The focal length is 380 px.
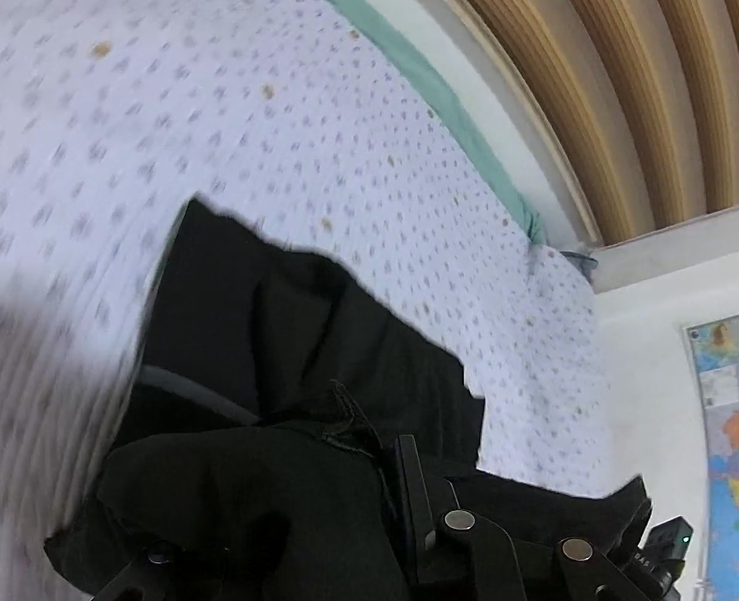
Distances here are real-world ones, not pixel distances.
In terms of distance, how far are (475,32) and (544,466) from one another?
36.62 inches

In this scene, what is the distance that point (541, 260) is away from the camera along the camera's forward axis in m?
0.942

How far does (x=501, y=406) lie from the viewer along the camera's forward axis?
2.293ft

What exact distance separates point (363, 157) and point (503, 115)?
1.498ft

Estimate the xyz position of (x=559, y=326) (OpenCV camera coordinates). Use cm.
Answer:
(48.9, 5.7, 90.2)

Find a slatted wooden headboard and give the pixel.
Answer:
(657, 49)

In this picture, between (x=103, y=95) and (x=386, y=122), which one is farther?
(x=386, y=122)

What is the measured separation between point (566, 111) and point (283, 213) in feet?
2.299

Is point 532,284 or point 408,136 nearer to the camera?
point 408,136

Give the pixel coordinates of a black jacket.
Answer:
(280, 326)

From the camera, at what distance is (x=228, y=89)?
1.276 feet

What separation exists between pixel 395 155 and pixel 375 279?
26.4 centimetres

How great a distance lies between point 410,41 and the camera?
2.206ft

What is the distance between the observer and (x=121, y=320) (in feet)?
0.841

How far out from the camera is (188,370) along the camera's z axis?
23.7cm

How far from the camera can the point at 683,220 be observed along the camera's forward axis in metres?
0.875

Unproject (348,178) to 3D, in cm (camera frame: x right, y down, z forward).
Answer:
(-2.9, -17.5, 52.8)

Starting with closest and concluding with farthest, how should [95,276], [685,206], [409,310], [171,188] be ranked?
[95,276] < [171,188] < [409,310] < [685,206]

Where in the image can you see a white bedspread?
(40, 141)

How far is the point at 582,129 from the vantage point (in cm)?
73.9
